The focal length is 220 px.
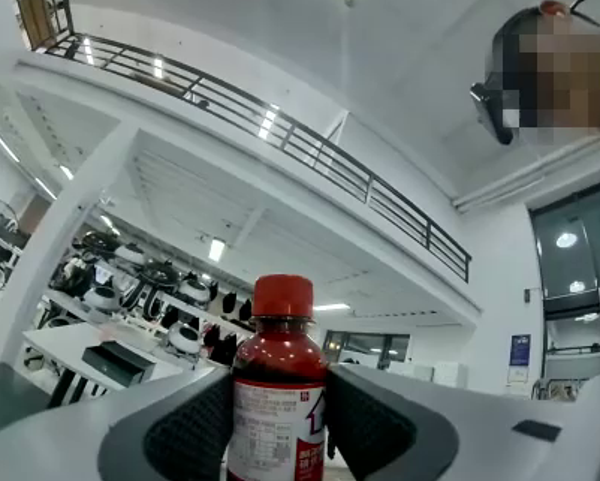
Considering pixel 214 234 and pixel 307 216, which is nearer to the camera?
pixel 307 216

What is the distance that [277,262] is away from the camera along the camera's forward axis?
161.63 inches

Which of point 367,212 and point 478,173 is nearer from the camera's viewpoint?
point 367,212

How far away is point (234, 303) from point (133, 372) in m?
1.579

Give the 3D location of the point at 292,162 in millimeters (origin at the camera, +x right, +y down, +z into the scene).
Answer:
(-66, -748, 2121)

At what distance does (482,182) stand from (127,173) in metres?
5.883

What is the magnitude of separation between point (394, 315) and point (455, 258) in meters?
1.727

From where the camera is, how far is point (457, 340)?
3.117m

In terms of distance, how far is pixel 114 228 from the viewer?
199.6 centimetres

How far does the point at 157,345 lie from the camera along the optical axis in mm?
1479

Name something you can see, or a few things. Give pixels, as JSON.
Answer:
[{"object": "red cap", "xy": [282, 297]}, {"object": "small bottle", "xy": [277, 402]}]

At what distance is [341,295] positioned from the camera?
14.769 feet

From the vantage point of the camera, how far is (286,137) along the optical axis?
100.45 inches

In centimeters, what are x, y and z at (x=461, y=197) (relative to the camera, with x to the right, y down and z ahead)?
(317.5, -88.3, 397.8)

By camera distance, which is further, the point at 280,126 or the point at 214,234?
the point at 214,234

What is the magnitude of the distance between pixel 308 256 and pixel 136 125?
2.769 m

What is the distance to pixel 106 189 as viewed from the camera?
158.4 centimetres

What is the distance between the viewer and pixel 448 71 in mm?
2556
